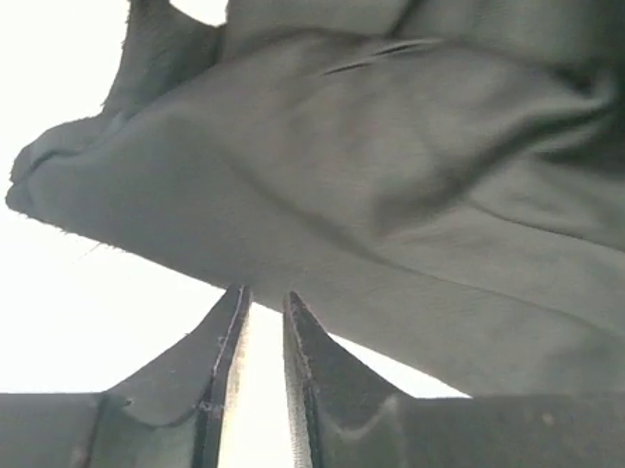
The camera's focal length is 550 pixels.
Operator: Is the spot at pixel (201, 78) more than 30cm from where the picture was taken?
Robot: No.
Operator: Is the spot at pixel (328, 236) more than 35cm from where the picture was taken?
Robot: No.
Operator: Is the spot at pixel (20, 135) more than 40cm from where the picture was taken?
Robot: No.
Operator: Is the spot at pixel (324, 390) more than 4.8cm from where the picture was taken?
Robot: Yes.
